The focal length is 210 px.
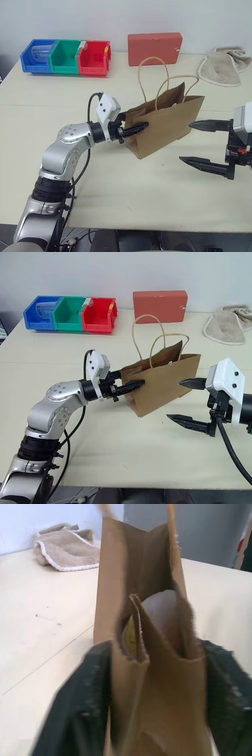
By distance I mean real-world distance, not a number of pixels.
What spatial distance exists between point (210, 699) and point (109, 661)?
0.037 metres

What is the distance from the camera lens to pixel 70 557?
1.665 ft

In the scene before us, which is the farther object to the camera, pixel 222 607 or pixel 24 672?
pixel 222 607

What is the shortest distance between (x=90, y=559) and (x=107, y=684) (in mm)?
504

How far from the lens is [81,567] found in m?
0.495

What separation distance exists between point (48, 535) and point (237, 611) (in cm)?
49.4

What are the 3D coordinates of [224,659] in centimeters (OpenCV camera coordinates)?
(3.3, 1.0, 6.7)

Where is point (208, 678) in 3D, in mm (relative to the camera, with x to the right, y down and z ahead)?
(28, 16, 68)

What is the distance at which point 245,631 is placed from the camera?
32.0 centimetres

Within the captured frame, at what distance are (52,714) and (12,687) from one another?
18.8cm

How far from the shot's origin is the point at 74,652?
0.270m

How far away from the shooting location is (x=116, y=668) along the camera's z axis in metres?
0.067

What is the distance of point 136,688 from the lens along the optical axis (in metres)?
0.062

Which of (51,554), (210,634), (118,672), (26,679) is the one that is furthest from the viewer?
(51,554)

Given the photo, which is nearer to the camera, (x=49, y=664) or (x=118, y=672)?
(x=118, y=672)

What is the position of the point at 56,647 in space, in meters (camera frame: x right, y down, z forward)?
(-0.092, 0.023, 0.276)

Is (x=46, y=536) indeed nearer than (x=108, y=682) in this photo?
No

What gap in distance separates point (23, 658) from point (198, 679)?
0.242m

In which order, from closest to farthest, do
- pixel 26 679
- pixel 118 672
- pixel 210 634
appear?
pixel 118 672
pixel 26 679
pixel 210 634

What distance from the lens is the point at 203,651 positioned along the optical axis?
2.79 inches

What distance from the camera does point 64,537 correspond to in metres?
0.557

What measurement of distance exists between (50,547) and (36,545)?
36 millimetres

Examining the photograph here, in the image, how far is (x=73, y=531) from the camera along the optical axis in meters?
0.602
